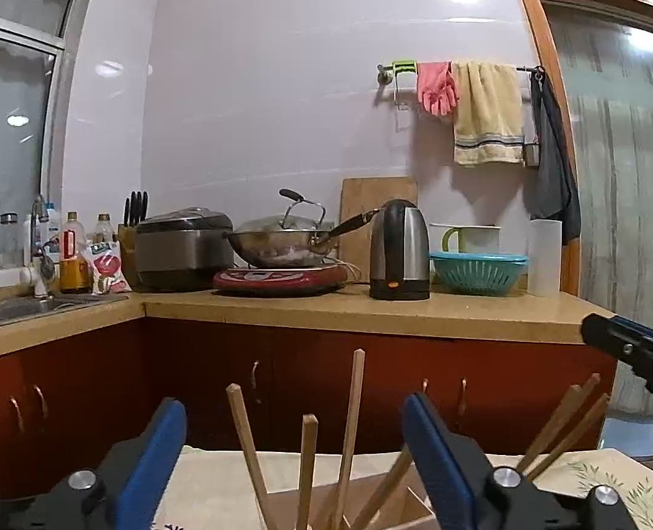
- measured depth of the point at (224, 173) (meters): 1.4
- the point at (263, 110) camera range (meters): 1.4
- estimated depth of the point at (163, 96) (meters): 1.5
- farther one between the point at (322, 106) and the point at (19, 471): point at (322, 106)
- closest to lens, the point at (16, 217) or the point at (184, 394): point at (184, 394)
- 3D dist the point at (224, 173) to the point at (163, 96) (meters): 0.6
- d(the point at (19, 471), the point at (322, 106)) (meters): 1.4
